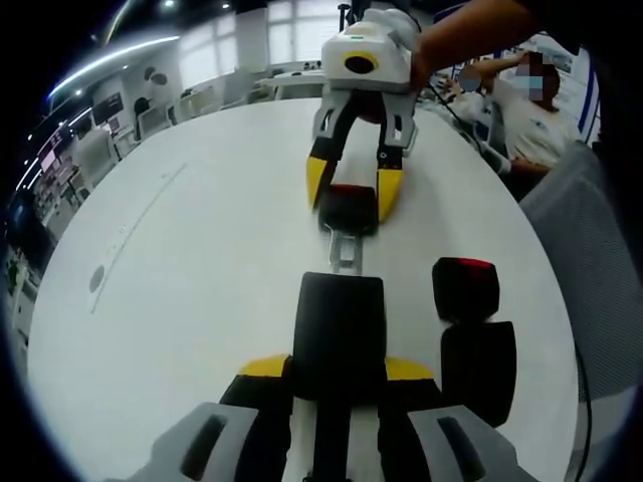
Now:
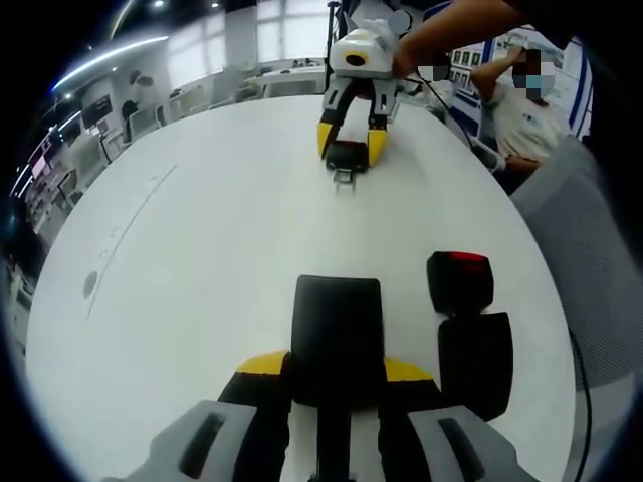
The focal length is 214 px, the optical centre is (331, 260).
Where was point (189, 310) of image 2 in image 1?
[194, 309]
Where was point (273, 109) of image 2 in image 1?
[284, 112]
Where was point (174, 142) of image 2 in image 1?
[184, 141]
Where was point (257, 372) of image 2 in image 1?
[258, 374]
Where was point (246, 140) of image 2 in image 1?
[256, 141]
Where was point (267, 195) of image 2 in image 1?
[275, 197]
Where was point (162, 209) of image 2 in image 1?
[171, 208]
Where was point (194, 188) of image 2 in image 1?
[203, 188]
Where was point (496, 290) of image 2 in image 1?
[502, 299]
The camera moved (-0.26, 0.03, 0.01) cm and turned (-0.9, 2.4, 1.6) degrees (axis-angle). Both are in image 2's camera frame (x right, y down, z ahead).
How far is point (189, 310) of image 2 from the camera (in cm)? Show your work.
Match in image 1: (194, 309)
Lens distortion: too large to triangulate
Depth by eye ≈ 13.7 cm
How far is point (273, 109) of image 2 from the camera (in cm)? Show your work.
Match in image 1: (284, 112)
Lens distortion: too large to triangulate
Depth by eye ≈ 45.6 cm
